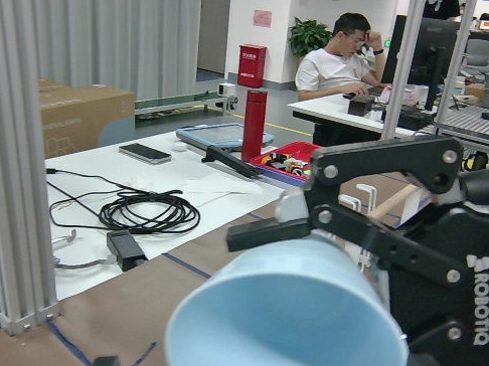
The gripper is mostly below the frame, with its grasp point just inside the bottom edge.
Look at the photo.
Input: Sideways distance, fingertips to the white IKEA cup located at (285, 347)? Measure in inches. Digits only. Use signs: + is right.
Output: 0.5
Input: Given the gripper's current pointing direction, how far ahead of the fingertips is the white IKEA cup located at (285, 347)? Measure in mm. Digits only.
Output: 47
